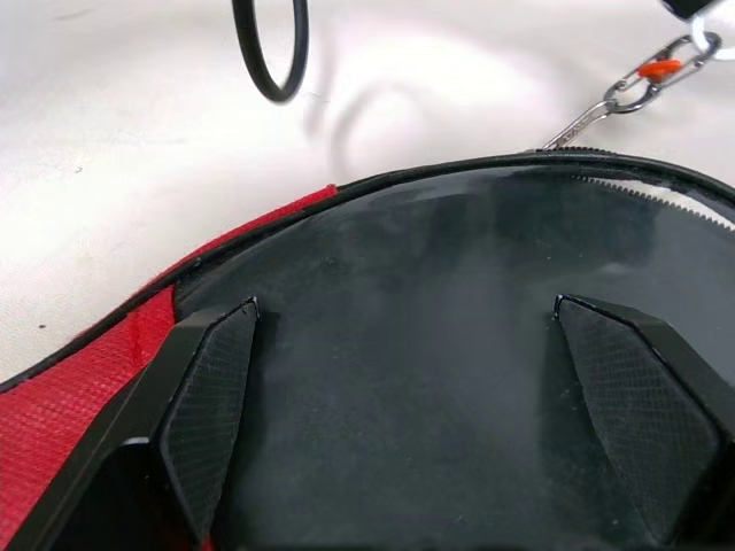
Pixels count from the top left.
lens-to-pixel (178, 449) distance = 6.2 cm.
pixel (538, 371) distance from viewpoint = 9.9 cm.
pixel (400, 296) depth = 10.8 cm.
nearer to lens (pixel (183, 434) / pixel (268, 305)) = Pixel (183, 434).
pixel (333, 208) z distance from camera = 11.9 cm.
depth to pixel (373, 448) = 8.9 cm.
